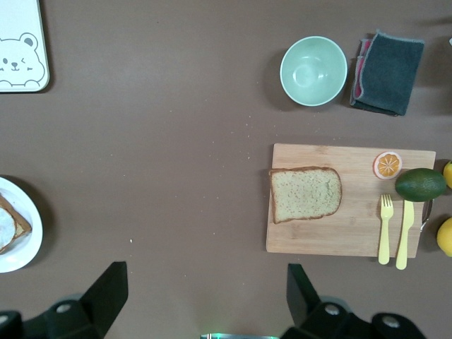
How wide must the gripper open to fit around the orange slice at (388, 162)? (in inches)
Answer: I'd put it at 2.2 inches.
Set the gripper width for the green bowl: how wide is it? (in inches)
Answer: It's about 4.7 inches across.
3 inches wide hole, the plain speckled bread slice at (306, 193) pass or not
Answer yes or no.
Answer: no
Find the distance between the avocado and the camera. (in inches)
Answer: 19.9 inches or so.
